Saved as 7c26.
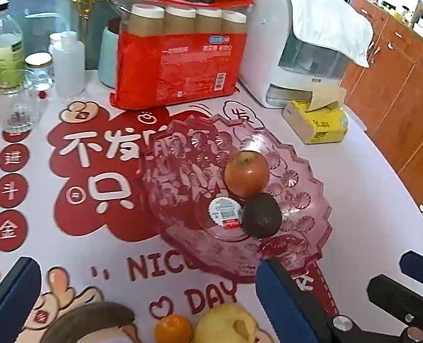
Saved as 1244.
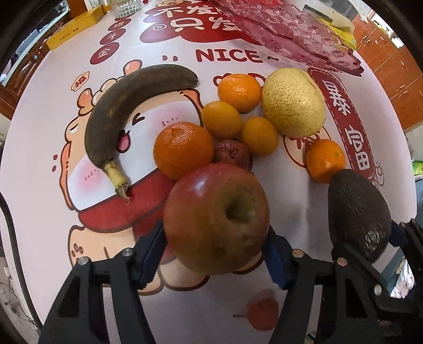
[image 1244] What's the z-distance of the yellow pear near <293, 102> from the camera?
Approximately 10.1 cm.

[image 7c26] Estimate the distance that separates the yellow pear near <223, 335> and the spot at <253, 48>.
Approximately 57.0 cm.

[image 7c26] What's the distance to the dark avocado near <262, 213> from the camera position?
Approximately 37.4 cm.

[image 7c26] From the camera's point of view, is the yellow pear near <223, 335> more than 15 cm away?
Yes.

